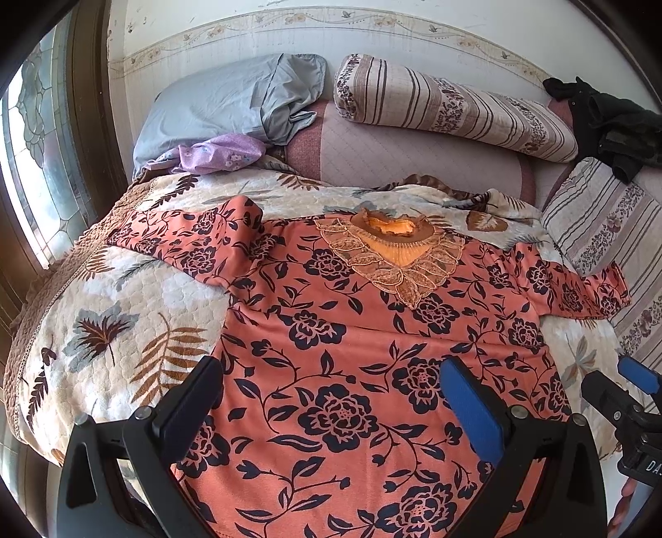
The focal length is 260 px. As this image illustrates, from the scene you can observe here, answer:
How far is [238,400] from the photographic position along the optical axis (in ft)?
0.750

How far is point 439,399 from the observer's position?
0.237 meters

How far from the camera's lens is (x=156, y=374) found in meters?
0.228

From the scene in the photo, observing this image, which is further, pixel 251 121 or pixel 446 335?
pixel 251 121

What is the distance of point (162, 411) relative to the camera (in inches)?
2.49

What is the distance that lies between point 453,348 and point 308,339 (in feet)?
0.575

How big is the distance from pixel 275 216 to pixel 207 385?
433 millimetres

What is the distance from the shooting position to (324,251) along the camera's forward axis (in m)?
0.406

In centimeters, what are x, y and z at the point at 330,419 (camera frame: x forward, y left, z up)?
(22.1, 0.0, -13.1)

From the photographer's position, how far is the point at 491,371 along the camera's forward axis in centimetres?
26.5

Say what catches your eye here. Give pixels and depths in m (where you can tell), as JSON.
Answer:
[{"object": "purple cloth", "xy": [219, 155], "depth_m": 0.519}, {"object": "grey pillow", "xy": [232, 104], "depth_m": 0.549}, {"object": "striped floral bolster", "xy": [447, 104], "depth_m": 0.425}, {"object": "stained-glass window", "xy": [37, 166]}, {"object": "leaf-patterned quilt", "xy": [116, 315], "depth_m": 0.281}]

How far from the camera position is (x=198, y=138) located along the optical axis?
550mm

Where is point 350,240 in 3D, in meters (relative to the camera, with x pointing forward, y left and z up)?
(0.425, -0.035, 0.075)

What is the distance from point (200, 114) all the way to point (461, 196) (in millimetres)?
776

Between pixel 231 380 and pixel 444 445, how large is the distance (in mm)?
231

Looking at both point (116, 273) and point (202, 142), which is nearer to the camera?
point (116, 273)

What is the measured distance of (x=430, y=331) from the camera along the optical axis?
311mm

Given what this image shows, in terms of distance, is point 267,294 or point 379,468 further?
point 267,294
